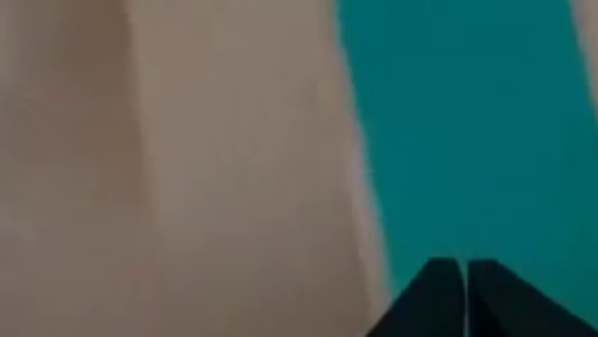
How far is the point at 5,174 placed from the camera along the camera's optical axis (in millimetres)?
167

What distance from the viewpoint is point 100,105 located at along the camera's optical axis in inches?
6.48

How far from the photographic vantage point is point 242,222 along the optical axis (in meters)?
0.15

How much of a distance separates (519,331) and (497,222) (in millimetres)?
70

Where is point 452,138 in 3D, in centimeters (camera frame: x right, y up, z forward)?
(3.3, 0.6, 14.9)

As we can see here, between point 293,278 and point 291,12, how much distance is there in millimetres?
58

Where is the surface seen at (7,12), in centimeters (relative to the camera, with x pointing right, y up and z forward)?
(-6.5, 3.5, 17.1)

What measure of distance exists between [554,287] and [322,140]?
5.7 centimetres

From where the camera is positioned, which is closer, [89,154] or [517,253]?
[517,253]

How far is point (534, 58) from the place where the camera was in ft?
0.48

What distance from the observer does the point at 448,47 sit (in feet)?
0.50

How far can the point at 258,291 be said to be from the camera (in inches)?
6.02

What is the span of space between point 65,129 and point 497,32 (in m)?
0.10

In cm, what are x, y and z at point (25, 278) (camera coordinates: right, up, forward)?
(-5.8, -2.4, 16.3)

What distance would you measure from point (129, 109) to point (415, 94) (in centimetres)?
6.3

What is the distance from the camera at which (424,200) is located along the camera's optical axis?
0.15 meters

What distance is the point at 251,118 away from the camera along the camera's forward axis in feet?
0.52

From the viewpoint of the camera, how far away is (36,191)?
0.541ft
